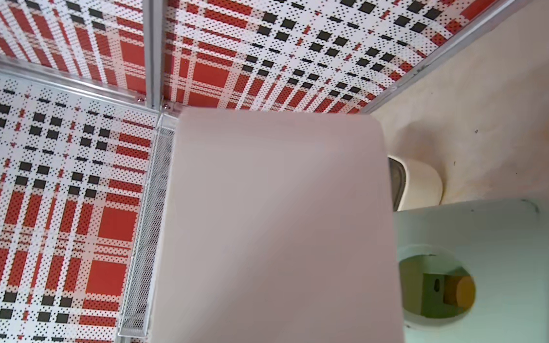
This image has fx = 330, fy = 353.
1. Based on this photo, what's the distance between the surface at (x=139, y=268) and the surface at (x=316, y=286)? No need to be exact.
71 cm
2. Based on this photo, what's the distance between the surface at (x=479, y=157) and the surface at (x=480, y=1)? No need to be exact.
24 cm
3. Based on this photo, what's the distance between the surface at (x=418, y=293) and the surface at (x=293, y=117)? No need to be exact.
24 cm
